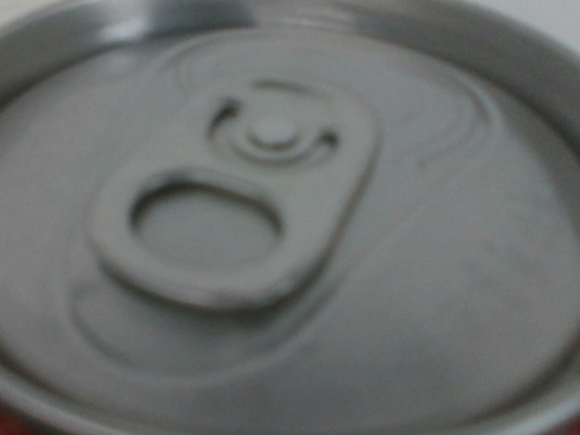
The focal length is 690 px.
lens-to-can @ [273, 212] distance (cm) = 17.6
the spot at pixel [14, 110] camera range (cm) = 17.4
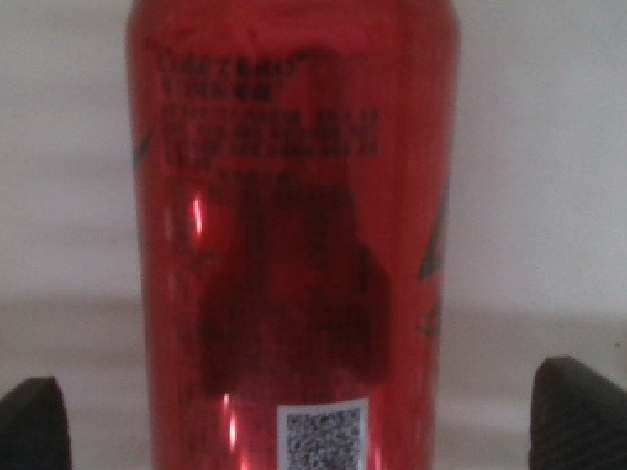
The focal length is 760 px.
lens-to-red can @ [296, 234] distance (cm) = 15.2
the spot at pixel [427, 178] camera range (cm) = 16.6
